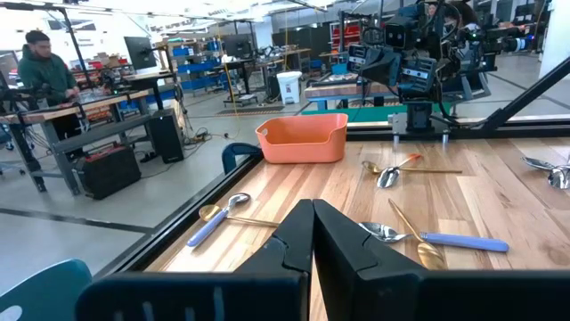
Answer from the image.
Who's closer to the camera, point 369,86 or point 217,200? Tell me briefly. Of point 369,86 and point 217,200, the shallower in depth is point 217,200.
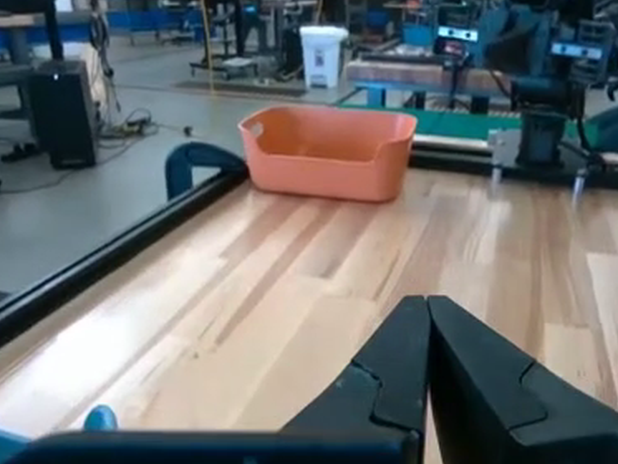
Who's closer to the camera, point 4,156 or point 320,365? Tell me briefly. Of point 4,156 and point 320,365, the shallower in depth is point 320,365.
